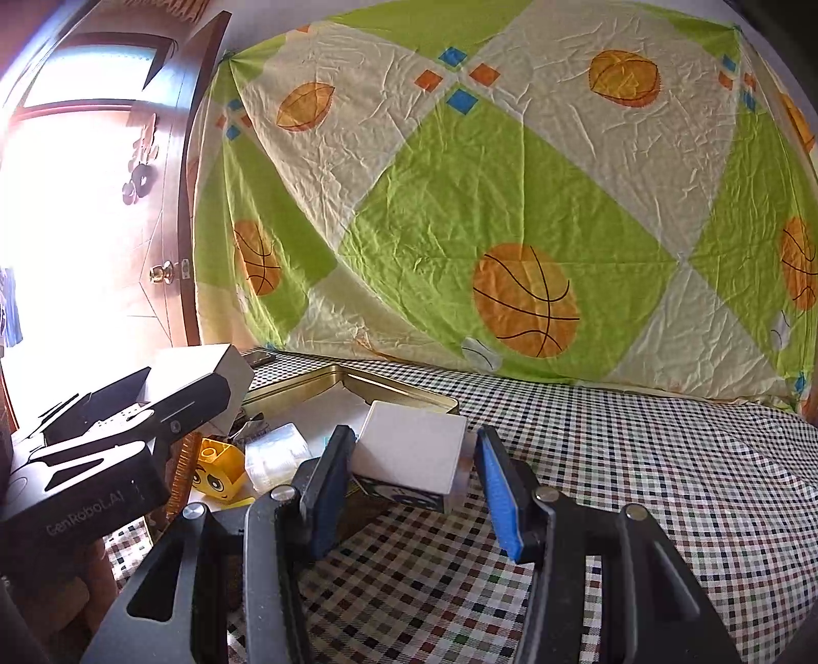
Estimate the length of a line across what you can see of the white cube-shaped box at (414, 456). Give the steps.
Actual size ~ 4.3 cm
Opposite edges: (356, 444), (471, 468)
Size in the image = sqrt((471 - 356)**2 + (468 - 444)**2) = 117 px
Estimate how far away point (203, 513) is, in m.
0.06
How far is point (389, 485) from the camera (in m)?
0.10
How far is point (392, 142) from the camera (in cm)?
40.6
